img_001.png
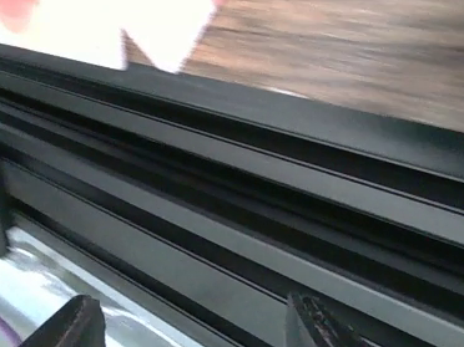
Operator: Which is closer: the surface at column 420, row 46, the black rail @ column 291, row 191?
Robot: surface at column 420, row 46
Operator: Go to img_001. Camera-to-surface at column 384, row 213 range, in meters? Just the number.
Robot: 0.120
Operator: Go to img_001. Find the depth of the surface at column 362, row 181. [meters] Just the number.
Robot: 0.123
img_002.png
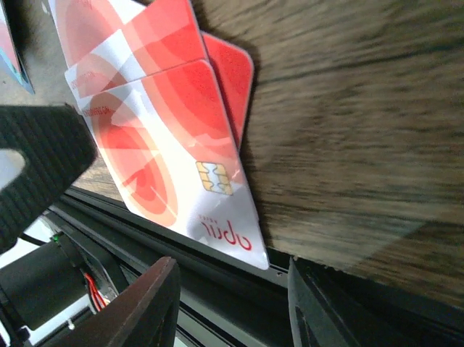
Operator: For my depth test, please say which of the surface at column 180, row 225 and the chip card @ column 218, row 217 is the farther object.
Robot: surface at column 180, row 225
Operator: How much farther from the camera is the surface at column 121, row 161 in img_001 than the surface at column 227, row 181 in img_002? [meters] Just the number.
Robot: 0.102
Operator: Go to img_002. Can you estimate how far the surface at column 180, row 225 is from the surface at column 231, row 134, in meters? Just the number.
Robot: 0.052
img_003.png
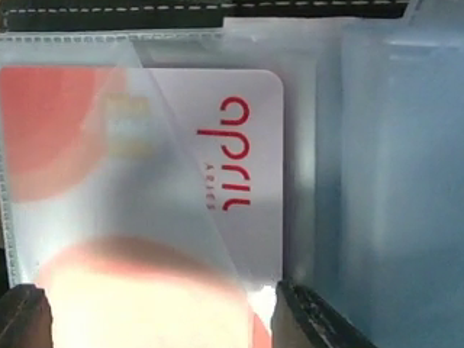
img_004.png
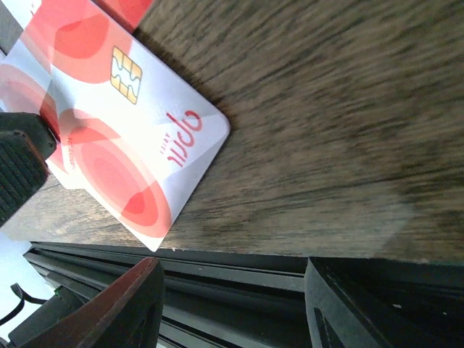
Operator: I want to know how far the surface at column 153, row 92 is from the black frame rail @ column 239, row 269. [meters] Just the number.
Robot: 0.087
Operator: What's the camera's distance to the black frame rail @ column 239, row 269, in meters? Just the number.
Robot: 0.123
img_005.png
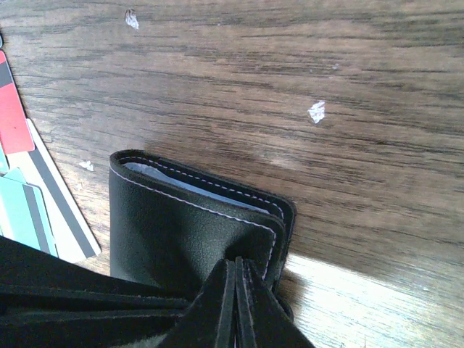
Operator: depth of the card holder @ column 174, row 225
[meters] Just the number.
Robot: 0.099
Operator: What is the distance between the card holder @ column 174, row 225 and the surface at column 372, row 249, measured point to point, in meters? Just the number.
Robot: 0.065
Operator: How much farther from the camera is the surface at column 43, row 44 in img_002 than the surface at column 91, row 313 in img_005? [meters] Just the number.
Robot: 0.038
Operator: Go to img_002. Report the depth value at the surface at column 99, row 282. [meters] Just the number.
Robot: 0.252
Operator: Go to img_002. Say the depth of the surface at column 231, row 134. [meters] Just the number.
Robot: 0.063
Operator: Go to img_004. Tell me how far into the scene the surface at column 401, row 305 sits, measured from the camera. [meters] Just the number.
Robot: 0.080
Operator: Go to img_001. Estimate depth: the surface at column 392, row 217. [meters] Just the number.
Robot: 0.120
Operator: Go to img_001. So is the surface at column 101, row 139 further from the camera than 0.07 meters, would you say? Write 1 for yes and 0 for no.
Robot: 1
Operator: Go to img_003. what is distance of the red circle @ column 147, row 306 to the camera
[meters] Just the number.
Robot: 0.106
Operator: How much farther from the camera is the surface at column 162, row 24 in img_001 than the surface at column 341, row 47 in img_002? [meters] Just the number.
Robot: 0.091
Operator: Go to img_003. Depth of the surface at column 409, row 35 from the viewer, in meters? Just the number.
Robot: 0.079
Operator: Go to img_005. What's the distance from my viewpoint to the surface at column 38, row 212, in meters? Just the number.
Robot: 0.180
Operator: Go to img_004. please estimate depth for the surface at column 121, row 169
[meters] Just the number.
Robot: 0.093
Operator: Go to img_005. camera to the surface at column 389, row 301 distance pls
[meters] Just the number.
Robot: 0.090
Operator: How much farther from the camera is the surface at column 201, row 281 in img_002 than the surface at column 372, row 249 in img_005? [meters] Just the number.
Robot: 0.041
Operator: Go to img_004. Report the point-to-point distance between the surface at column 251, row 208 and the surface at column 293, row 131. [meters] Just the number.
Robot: 0.025
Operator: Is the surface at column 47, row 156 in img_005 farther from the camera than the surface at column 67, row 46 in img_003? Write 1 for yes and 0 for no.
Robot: 1
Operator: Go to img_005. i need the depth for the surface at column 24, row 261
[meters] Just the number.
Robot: 0.074
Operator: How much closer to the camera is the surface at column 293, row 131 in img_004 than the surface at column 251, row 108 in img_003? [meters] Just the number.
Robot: 0.038
